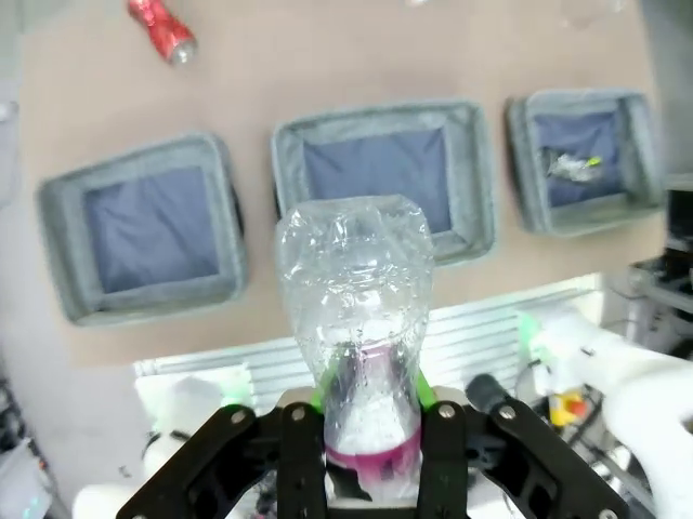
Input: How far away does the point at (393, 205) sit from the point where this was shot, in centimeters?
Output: around 11.0 cm
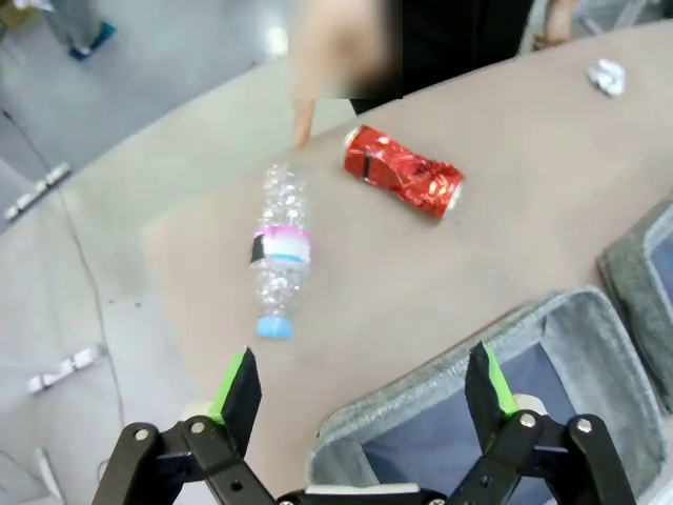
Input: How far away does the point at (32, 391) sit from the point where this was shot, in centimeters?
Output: around 120.9 cm
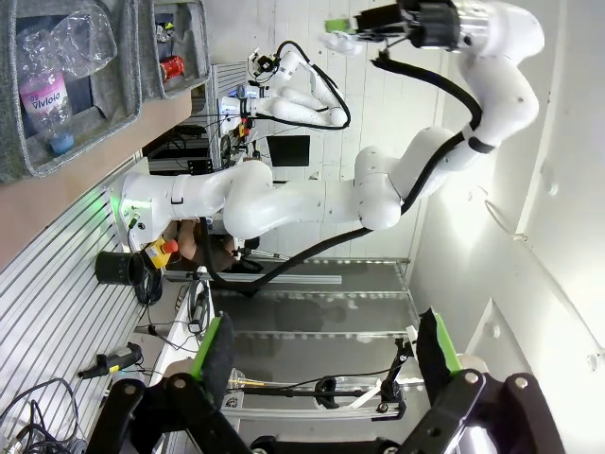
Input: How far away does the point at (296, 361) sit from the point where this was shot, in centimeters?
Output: around 302.3 cm
